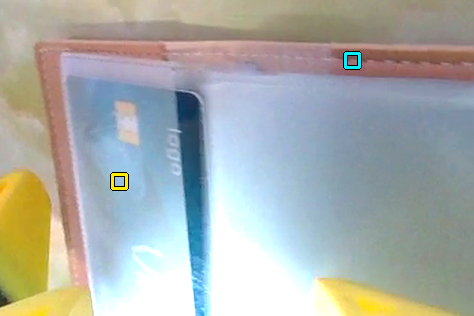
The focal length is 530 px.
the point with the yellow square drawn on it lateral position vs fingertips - left 22 mm
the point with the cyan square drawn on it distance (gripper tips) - 51 mm
